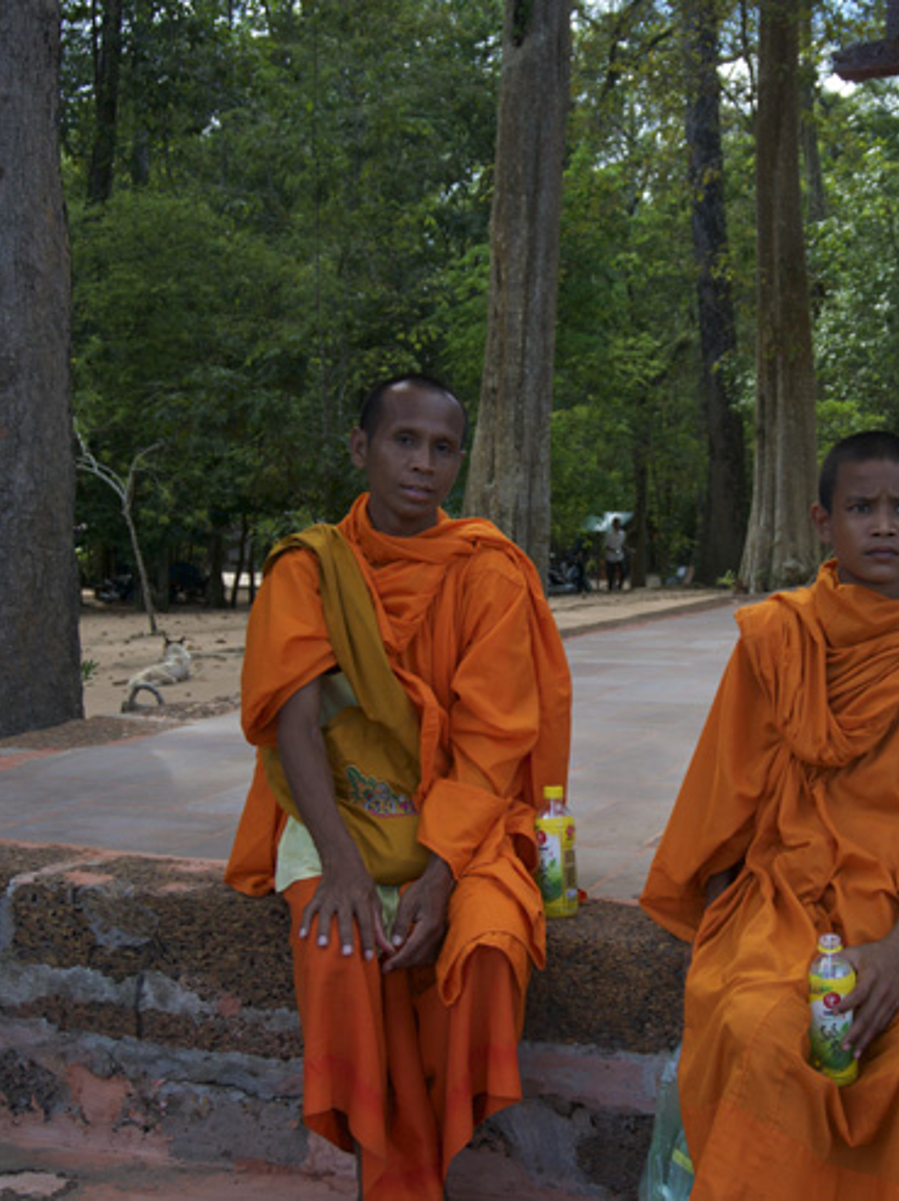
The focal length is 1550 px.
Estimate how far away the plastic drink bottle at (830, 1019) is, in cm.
239.8
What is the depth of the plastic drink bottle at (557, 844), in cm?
309.2
